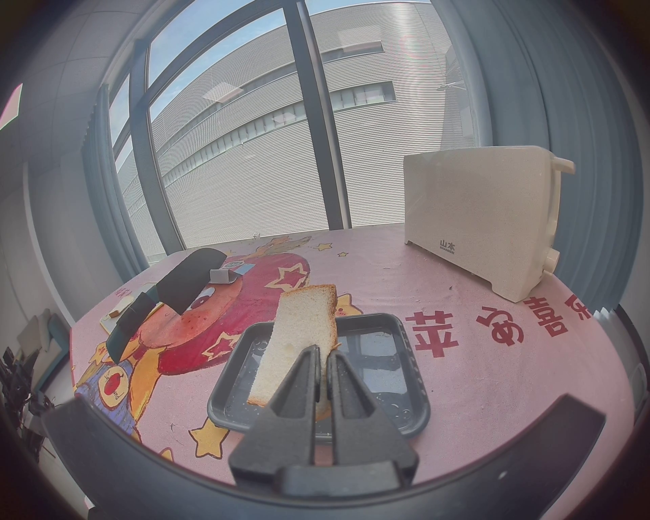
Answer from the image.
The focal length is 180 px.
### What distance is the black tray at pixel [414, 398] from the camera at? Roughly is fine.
around 9 centimetres

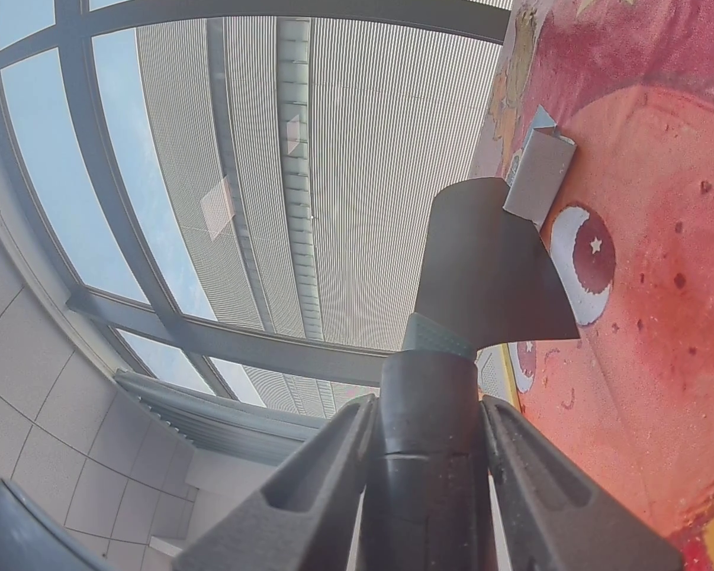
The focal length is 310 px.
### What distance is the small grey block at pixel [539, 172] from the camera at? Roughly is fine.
around 15 centimetres

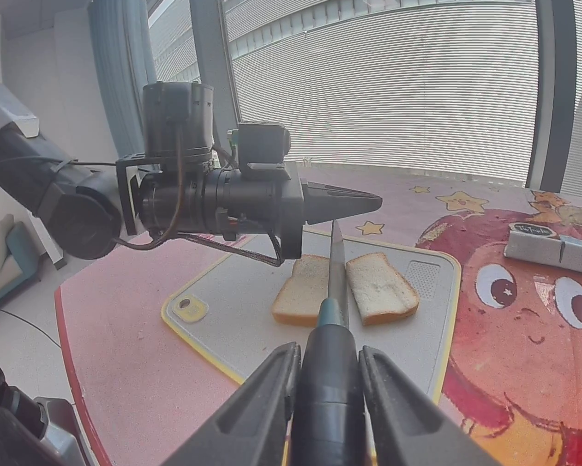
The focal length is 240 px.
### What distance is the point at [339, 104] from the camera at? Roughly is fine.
around 87 centimetres

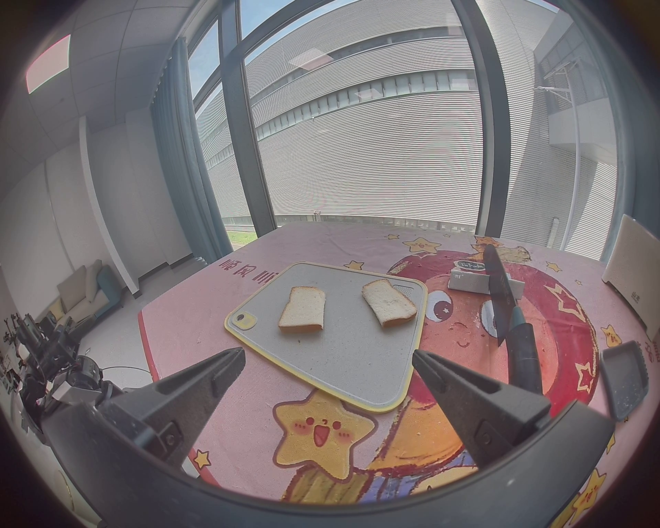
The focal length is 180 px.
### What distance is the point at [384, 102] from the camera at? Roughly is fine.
around 65 centimetres

